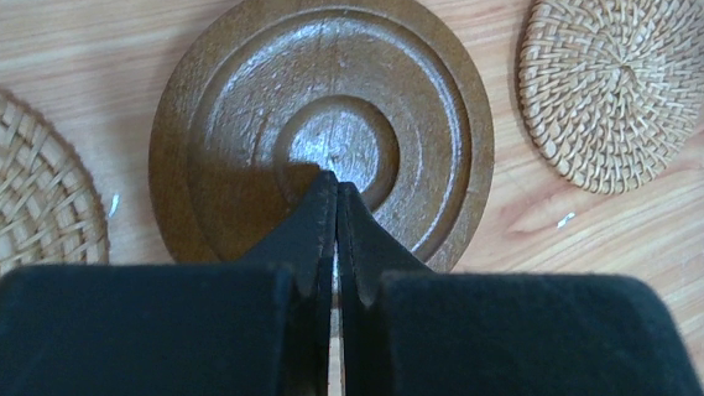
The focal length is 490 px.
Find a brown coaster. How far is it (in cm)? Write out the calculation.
Location: (307, 73)
Edge pixels: (156, 115), (493, 128)
Size in the image = sqrt((493 - 156)^2 + (128 - 115)^2) = 337 px
True size: about 10.6 cm
Depth = focal length * true size / size in the image = 490 * 10.6 / 337 = 15.4 cm
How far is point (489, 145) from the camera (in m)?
0.16
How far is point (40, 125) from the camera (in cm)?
12.3
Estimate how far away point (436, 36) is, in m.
0.15
